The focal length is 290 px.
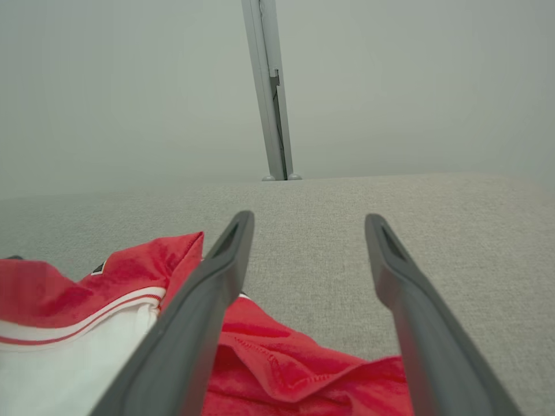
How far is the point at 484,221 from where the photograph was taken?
28.4 centimetres

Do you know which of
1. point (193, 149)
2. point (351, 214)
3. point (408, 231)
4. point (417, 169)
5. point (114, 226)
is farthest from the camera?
point (193, 149)

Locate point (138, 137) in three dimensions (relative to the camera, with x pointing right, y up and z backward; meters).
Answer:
(-0.353, 0.182, -0.763)

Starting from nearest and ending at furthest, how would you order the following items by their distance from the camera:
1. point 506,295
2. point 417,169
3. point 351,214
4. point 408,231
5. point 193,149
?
point 506,295, point 408,231, point 351,214, point 417,169, point 193,149

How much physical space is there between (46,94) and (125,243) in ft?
2.156

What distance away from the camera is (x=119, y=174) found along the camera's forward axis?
0.832 m

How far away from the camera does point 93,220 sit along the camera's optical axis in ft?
1.323

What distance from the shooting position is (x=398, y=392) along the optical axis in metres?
0.145

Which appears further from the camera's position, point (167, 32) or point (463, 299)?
point (167, 32)

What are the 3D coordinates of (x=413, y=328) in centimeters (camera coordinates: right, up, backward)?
(3.2, -2.9, -6.4)

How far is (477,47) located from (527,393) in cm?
63.8

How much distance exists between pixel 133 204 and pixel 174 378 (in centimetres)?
42.2

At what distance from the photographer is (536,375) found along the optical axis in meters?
0.153

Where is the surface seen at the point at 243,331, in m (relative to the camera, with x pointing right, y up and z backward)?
(-0.022, -0.082, -0.193)

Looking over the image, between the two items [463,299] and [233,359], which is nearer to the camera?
[233,359]

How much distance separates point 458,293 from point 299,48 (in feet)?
1.868

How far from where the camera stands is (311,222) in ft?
1.053

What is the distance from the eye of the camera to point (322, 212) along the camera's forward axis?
34.0cm

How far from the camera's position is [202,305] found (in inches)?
2.81

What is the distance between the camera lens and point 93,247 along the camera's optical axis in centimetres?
34.0

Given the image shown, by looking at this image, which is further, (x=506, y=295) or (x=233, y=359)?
(x=506, y=295)

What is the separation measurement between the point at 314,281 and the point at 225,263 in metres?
0.175

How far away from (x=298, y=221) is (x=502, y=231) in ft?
0.724
